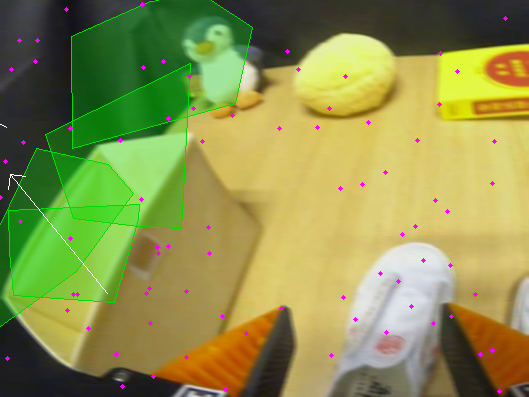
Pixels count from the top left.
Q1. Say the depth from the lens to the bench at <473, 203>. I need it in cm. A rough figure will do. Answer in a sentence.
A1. The depth is 33 centimeters.

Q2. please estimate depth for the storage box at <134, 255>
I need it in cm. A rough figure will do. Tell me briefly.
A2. Around 26 centimeters.

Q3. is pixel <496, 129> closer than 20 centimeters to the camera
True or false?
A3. False.

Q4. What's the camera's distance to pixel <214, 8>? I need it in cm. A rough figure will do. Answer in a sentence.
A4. It's about 82 centimeters away.

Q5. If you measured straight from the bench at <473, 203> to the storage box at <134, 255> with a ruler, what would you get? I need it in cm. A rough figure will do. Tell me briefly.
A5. About 35 centimeters.

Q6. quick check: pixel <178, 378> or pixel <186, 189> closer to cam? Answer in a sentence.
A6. Pixel <178, 378> sits closer.

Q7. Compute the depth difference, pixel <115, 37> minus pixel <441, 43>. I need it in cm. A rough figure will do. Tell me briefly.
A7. Around 28 centimeters deeper.

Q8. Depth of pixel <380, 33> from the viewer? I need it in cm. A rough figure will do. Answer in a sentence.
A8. The depth is 65 centimeters.

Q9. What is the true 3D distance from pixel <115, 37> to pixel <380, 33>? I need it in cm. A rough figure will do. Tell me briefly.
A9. Just about 79 centimeters.

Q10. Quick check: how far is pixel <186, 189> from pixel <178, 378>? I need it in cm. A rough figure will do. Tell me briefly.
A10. ~24 centimeters

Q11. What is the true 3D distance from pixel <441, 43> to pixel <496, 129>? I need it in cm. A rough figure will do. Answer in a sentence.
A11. I'd say 36 centimeters.

